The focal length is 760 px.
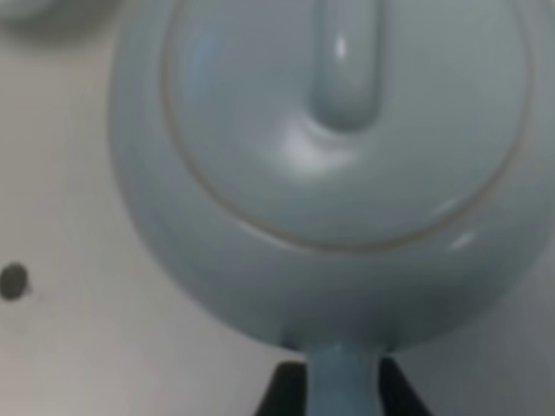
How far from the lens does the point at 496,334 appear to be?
261 millimetres

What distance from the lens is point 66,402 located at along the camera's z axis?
0.24m

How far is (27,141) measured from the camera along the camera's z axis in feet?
0.84

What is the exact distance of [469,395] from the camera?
0.830 feet

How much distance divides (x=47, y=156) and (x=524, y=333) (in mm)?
173

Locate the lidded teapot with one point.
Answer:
(339,149)

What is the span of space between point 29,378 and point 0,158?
2.85 inches

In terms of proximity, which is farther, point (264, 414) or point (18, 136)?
point (18, 136)

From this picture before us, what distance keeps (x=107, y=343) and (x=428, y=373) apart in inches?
4.14

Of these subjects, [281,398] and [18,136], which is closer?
[281,398]

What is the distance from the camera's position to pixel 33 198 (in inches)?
9.95

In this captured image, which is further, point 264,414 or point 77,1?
point 77,1

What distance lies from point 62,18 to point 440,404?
21.3 cm

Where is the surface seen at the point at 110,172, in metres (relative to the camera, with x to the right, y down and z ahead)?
(-0.056, -0.012, 0.257)

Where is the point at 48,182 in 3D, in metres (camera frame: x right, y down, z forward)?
(-0.076, -0.009, 0.255)

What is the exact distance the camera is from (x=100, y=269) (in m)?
0.25

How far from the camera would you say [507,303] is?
0.26m

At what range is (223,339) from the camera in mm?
248
